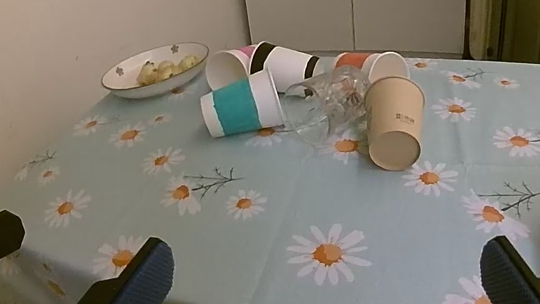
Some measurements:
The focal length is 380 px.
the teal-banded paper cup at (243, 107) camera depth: 43.4 centimetres.
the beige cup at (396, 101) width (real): 5.3 centimetres.
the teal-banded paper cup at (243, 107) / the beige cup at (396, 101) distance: 17.3 centimetres.
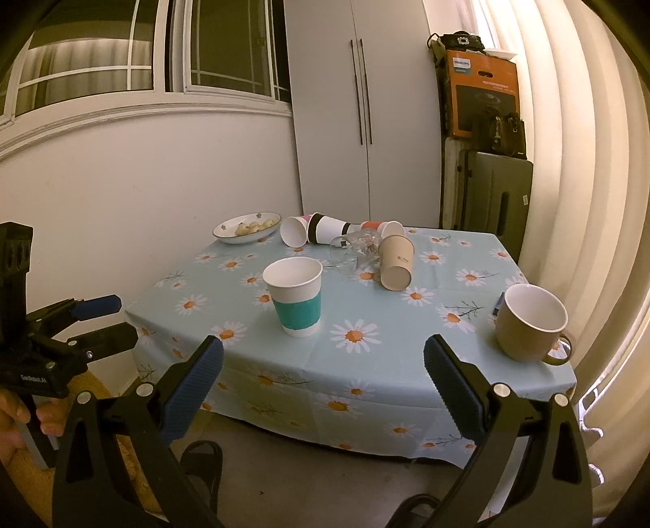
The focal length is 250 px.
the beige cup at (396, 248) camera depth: 40.9 centimetres.
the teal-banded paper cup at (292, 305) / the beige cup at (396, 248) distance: 21.2 centimetres.
